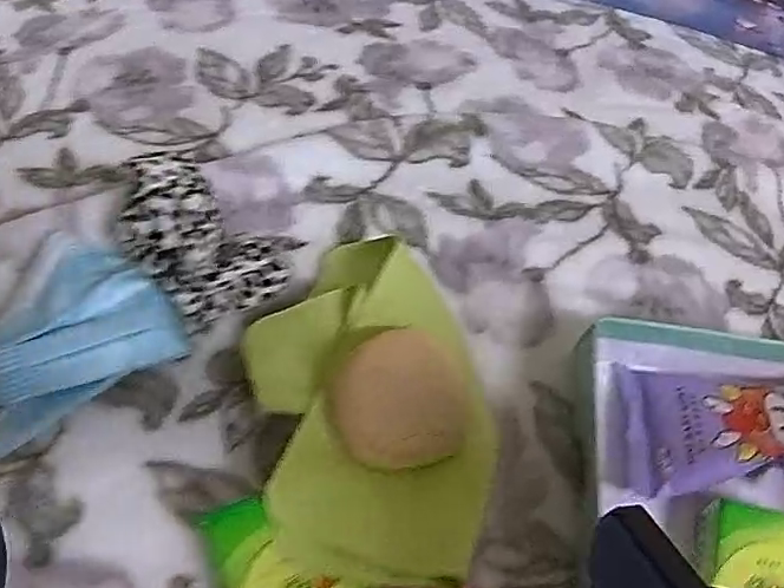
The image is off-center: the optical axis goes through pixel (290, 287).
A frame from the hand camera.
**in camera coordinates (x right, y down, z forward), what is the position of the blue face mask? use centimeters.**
(-8.2, 1.3, 26.3)

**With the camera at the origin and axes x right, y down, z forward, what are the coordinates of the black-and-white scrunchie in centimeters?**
(-3.5, -2.4, 26.2)

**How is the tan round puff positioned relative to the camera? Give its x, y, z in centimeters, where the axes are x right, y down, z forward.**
(3.6, 3.2, 24.7)

